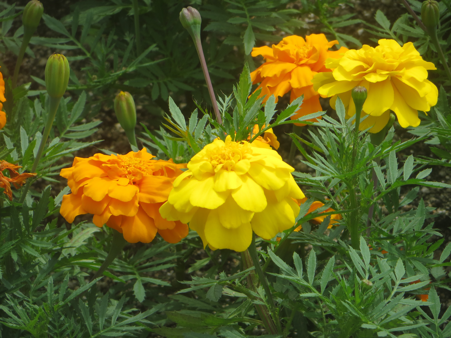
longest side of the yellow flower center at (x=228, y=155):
1.7 centimetres
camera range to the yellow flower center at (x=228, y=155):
25.3 centimetres
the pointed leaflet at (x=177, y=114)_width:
0.4 centimetres
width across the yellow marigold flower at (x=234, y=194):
5.3 centimetres
